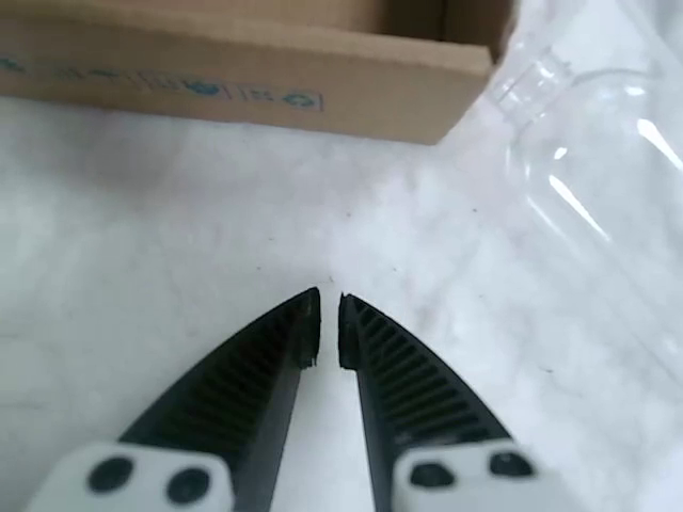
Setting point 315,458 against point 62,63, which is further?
point 315,458

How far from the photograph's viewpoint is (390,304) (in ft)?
0.522

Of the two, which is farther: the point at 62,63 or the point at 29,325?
the point at 29,325

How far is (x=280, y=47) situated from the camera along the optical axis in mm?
101

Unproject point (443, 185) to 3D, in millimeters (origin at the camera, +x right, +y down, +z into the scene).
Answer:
(31, -24, 162)

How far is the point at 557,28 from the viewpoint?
0.543 ft

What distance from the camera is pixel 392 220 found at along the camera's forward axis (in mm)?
161

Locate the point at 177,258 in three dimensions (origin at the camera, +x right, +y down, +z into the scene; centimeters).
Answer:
(-5.6, 0.1, 15.6)

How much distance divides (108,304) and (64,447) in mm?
46

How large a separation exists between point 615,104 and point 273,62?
0.119 m

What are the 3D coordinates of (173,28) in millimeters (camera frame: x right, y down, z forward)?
(-37, -47, 99)

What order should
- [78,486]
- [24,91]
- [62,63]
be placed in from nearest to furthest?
[78,486], [62,63], [24,91]

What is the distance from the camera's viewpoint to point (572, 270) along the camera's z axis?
0.529ft

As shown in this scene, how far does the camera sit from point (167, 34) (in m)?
0.101

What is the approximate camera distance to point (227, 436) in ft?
0.289

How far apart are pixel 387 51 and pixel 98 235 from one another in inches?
4.36

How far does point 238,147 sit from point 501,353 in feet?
0.362

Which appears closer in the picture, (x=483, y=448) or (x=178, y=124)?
(x=483, y=448)

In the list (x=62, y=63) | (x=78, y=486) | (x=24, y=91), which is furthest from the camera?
(x=24, y=91)

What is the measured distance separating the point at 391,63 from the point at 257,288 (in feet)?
0.273

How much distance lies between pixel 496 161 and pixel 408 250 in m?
0.043

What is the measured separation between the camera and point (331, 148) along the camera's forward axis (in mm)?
161

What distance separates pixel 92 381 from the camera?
0.152 metres
